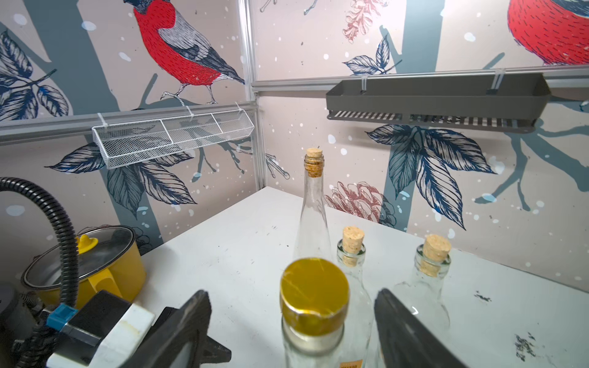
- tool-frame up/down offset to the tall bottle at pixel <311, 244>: 13.8 cm down
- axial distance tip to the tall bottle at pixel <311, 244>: 18.6 cm
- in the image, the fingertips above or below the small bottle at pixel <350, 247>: below
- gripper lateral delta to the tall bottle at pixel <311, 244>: 2.8 cm right
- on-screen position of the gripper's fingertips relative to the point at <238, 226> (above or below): below
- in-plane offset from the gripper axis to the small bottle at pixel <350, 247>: 5.9 cm right / 6.5 cm down
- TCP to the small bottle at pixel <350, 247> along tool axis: 10.2 cm
